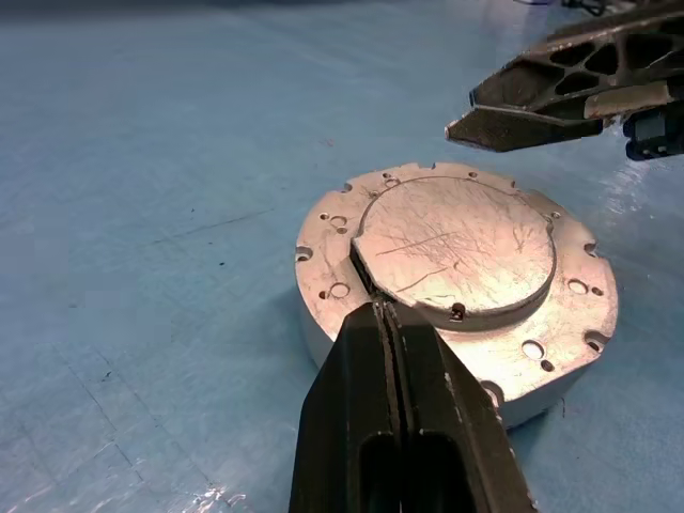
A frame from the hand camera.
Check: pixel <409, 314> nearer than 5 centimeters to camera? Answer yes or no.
No

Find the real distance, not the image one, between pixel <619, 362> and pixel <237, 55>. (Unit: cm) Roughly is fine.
36 centimeters

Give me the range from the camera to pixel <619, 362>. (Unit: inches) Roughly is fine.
6 inches

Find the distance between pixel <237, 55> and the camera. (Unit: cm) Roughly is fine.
36 centimeters

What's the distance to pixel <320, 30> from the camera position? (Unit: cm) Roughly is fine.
46 centimeters

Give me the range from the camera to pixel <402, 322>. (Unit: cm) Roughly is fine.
9 centimeters

